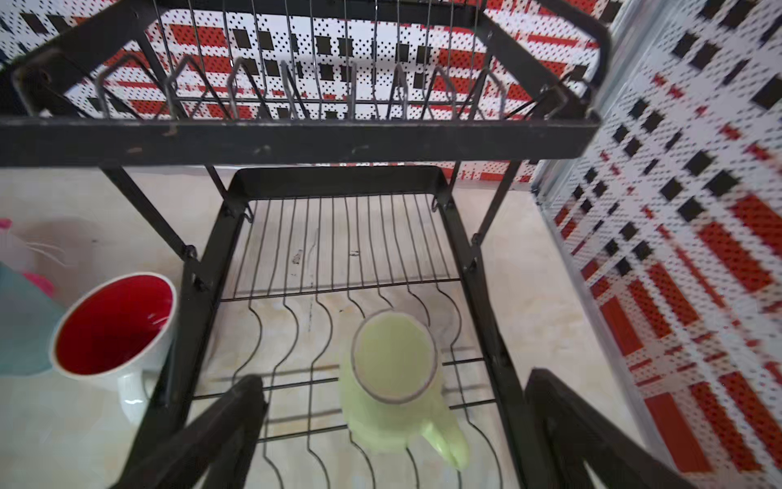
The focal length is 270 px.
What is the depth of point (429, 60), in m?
0.396
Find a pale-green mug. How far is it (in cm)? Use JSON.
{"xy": [394, 373], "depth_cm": 17.2}
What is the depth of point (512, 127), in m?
0.128
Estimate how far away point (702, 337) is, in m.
0.283
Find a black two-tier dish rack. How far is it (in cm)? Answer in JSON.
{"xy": [296, 139], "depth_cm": 11.5}
